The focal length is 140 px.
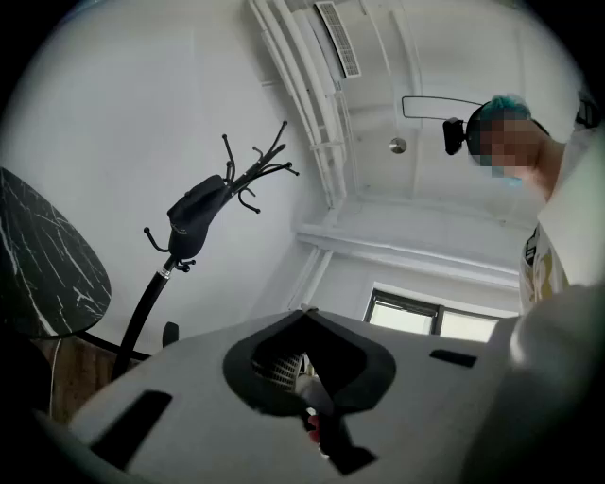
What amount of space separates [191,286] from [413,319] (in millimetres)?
2384

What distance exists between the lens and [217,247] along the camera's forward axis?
3.575 ft

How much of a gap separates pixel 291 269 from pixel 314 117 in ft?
5.966

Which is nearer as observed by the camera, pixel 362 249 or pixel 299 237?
pixel 362 249

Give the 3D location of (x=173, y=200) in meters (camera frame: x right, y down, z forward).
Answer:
(-0.875, -0.271, 0.749)

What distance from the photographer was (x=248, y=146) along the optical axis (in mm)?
1113

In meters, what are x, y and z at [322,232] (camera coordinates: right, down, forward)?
(0.235, -0.107, 1.690)

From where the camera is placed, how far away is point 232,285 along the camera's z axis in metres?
1.262

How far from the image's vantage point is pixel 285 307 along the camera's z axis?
155.2 centimetres

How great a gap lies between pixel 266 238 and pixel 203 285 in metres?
0.770

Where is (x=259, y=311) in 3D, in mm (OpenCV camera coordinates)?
(-517, 836, 1552)

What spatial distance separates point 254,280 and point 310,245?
896 millimetres

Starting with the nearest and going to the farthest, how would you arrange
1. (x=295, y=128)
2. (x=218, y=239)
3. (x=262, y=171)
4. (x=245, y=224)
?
(x=262, y=171) < (x=218, y=239) < (x=245, y=224) < (x=295, y=128)

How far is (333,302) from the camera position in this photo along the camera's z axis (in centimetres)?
154.6

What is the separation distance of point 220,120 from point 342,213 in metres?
1.881

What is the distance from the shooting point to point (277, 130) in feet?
4.335

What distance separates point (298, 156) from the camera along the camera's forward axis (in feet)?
5.483

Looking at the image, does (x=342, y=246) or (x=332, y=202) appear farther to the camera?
(x=332, y=202)

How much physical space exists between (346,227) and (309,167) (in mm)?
997

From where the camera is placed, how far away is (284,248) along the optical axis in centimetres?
180.3

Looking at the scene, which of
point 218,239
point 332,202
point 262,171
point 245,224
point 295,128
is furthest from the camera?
point 332,202

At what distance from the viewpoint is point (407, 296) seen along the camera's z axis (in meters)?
1.462

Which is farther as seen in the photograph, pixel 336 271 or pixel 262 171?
pixel 336 271
